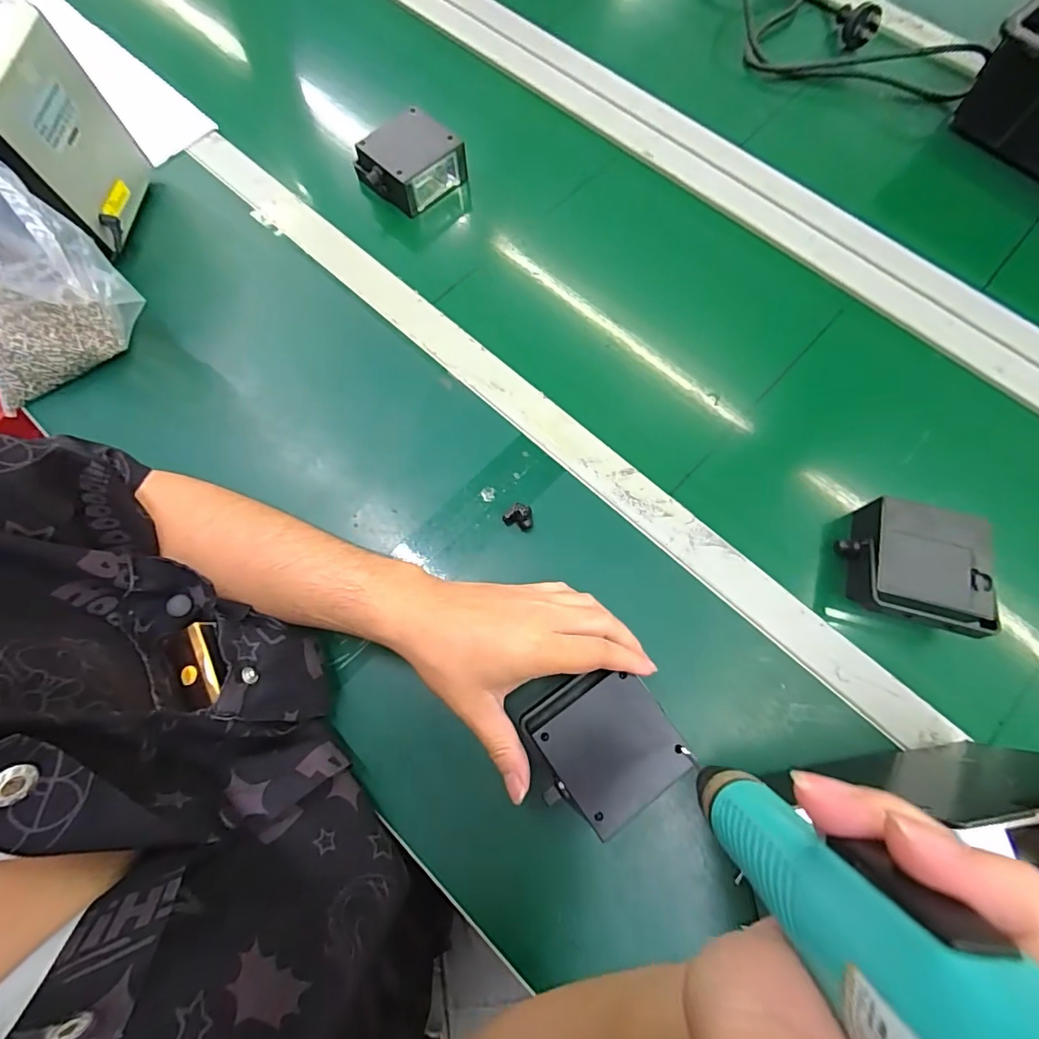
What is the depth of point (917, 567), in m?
0.38
